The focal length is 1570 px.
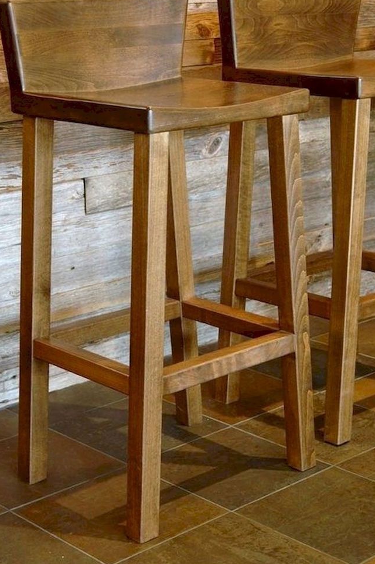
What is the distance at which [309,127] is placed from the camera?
475cm

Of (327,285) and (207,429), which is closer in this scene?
(207,429)

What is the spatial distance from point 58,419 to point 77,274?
40cm

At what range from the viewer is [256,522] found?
3111mm

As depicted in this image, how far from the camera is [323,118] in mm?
4802

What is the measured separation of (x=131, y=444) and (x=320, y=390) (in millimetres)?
1297

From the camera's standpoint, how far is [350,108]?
3350 mm

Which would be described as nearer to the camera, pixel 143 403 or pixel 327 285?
pixel 143 403

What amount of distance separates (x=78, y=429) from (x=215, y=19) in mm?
1192

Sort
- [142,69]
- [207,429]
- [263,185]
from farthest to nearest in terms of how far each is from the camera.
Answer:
[263,185] → [207,429] → [142,69]

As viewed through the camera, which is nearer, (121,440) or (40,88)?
(40,88)

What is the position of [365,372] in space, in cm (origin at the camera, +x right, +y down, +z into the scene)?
(50, 25, 438)

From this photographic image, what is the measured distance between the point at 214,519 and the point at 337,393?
647 millimetres

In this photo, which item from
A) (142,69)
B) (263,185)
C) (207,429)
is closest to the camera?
(142,69)

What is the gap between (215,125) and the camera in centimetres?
286

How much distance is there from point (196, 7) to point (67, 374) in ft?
3.39

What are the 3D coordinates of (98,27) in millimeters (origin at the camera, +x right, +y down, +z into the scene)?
(-173, -497, 3065)

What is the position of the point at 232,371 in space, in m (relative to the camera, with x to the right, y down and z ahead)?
(0.09, 0.18, 3.18)

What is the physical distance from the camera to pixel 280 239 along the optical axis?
10.7ft

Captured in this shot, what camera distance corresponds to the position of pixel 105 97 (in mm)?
2961

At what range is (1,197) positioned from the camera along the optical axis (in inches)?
147

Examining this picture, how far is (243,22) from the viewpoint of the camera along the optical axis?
3.50 metres

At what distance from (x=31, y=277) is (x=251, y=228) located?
1.50 m
